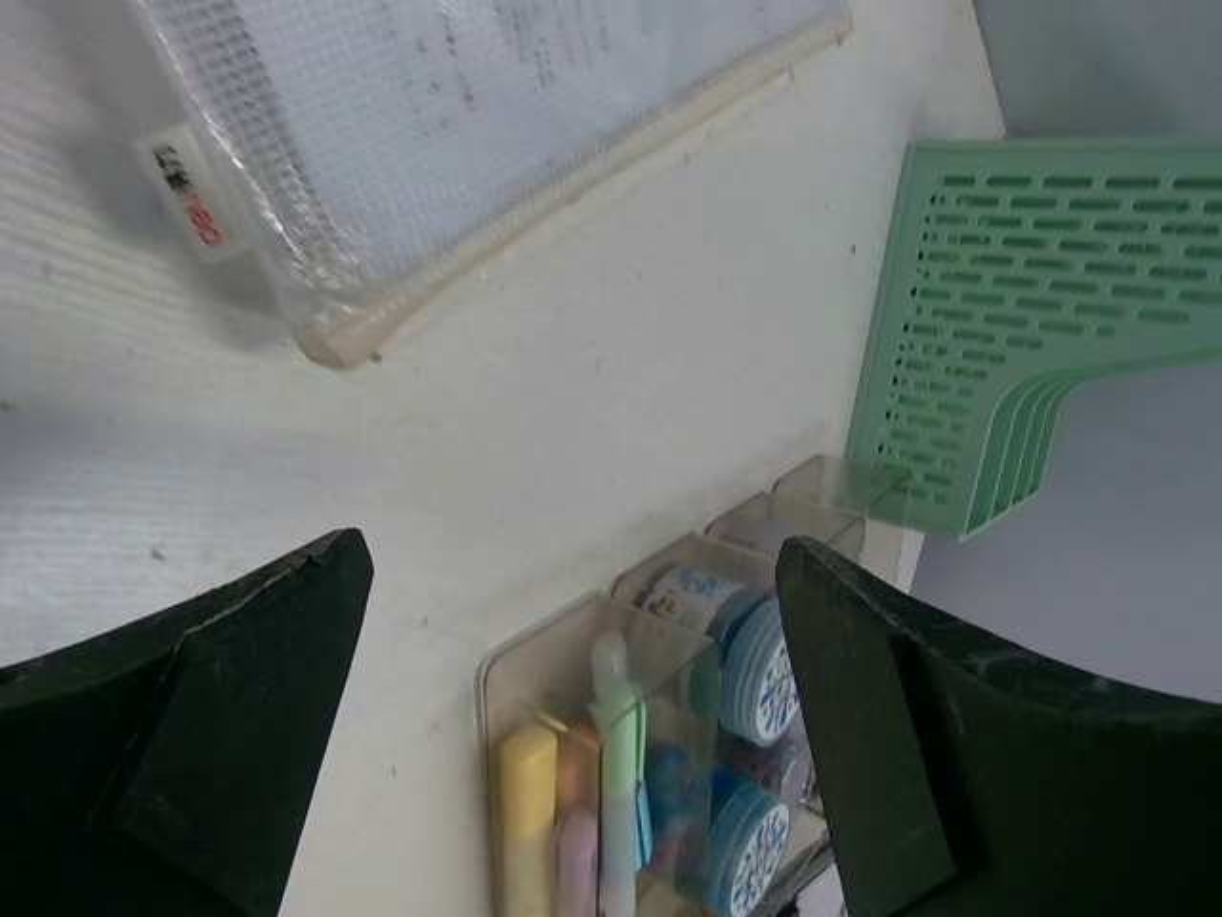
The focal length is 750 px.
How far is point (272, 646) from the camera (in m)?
0.11
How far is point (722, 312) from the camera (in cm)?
36.0
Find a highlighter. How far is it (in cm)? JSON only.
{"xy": [527, 753], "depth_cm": 29.0}
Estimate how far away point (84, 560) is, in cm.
16.9
